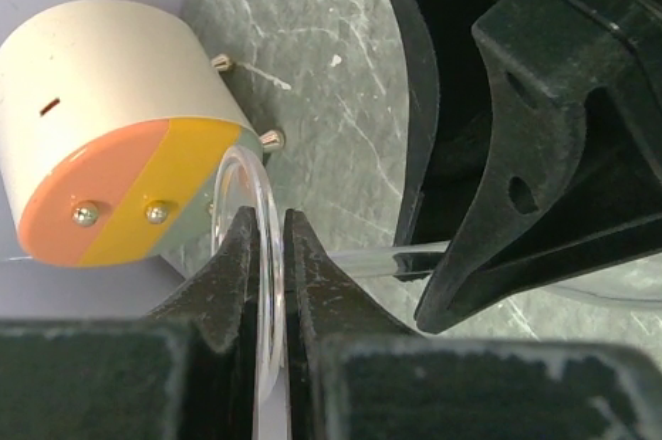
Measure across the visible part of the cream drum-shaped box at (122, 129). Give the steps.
True size ≈ 27.9 cm
Endpoints: (87, 0), (157, 253)
Apparent size = sqrt((157 - 87)^2 + (253 - 0)^2) = 263 px
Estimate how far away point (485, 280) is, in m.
0.154
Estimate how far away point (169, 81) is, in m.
0.502
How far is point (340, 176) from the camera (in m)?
0.563
